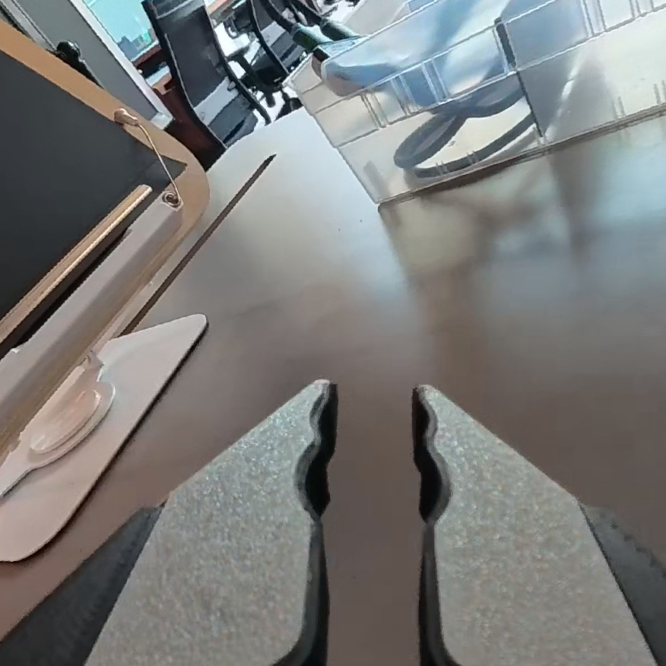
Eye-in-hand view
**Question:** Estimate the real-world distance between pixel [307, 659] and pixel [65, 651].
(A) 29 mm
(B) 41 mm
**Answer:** (A)

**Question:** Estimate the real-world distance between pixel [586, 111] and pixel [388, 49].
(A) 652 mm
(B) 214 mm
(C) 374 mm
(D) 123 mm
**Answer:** (D)

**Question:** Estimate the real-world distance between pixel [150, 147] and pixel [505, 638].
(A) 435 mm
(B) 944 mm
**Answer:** (A)

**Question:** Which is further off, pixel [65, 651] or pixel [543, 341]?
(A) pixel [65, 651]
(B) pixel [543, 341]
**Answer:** (B)

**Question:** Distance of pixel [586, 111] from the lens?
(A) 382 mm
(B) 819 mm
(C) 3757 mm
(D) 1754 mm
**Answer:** (A)

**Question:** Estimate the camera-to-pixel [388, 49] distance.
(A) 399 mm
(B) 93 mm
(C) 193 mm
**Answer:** (A)

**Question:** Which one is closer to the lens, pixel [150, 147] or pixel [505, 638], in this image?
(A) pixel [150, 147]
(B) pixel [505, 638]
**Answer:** (B)

